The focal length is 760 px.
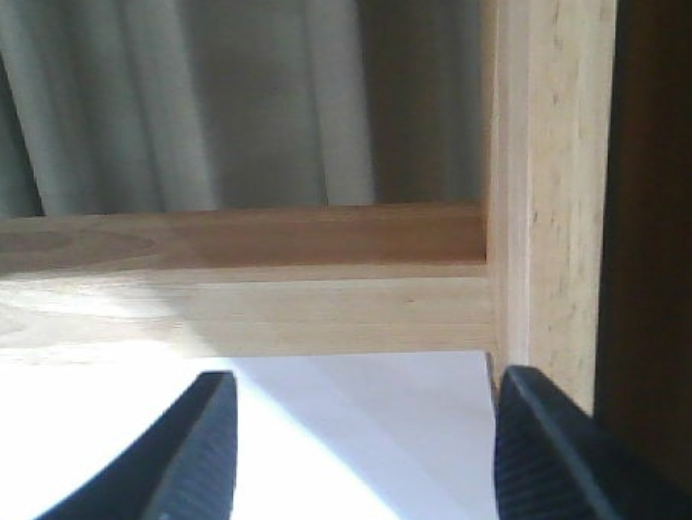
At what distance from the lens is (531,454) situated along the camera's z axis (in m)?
0.096

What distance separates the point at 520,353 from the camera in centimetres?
19.5

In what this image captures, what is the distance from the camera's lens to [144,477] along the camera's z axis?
0.083 metres

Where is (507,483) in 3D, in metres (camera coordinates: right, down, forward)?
(0.022, 0.031, 0.106)

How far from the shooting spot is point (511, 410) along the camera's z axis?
0.105m

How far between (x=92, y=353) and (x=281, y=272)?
10.3 cm

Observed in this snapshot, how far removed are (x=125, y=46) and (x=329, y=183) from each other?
0.198 meters

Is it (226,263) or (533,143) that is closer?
(533,143)

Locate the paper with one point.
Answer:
(367, 503)

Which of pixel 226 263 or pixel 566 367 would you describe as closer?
pixel 566 367

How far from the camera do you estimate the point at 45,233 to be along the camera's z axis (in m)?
0.456

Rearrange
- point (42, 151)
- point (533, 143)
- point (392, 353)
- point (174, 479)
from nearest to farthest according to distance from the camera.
point (174, 479) < point (533, 143) < point (392, 353) < point (42, 151)

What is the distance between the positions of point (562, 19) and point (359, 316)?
0.229 m

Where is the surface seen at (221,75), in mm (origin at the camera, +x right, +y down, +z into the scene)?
(-101, -151, 621)

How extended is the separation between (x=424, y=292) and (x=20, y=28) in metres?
0.429

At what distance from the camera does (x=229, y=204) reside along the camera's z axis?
681mm

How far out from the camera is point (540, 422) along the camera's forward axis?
0.092m

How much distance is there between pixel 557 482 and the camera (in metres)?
0.086
